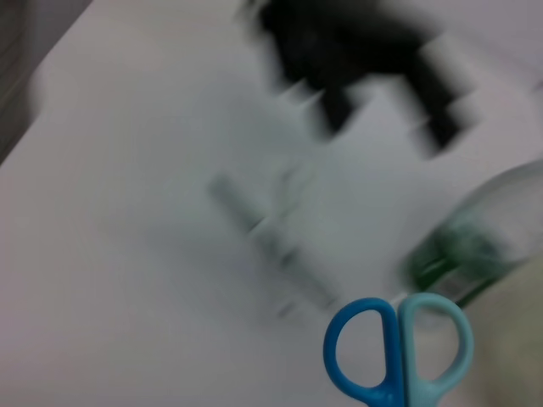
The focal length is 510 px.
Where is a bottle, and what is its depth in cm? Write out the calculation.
Location: (493, 232)
Endpoints: (462, 202), (511, 270)
Size in the image = √((511 − 462)² + (270 − 202)²) = 84 px
Physical size ≈ 5.4 cm
Distance = focal length × physical size ÷ size in the image = 510 × 5.4 ÷ 84 = 32.8 cm
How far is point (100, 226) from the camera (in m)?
0.349
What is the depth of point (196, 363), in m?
0.319
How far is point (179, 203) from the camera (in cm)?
38.5
